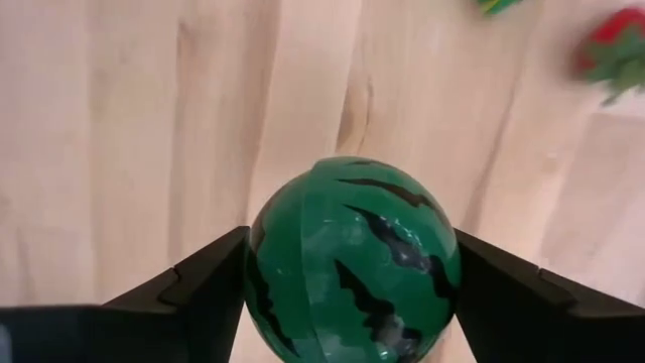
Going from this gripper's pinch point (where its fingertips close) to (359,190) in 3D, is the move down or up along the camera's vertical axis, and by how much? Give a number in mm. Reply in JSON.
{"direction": "up", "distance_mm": 17}

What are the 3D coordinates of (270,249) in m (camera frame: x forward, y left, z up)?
(0.078, 0.012, -0.015)

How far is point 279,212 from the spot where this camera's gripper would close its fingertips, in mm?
37

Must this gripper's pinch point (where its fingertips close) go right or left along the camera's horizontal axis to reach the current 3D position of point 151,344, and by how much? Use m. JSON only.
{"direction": "left", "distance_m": 0.036}

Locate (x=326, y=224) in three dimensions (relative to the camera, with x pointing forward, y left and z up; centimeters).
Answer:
(7.4, -0.1, -0.9)

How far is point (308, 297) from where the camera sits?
7.2 cm

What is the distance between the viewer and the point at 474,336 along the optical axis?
0.284 ft

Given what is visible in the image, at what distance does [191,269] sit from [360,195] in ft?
0.137

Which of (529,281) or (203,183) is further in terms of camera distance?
(203,183)

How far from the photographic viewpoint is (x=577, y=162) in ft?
0.629

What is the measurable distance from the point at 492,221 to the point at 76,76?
252 millimetres

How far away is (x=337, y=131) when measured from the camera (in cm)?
18.4

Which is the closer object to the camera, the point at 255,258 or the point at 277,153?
the point at 255,258

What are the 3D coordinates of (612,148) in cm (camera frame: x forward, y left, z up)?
(19.0, -17.1, 2.1)

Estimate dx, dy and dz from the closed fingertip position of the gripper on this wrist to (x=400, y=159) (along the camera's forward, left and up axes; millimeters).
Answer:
(80, -36, 33)

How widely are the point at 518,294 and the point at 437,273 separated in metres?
0.017

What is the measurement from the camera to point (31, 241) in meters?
0.199

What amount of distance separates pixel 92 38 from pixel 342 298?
0.188 m

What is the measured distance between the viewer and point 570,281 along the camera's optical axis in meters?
0.070

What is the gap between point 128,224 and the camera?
19.7 cm

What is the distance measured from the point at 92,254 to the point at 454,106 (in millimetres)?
234

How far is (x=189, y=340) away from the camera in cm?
6.2

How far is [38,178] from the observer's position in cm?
18.9

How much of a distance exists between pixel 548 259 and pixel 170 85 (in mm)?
252

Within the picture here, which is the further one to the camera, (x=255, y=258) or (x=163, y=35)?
(x=163, y=35)
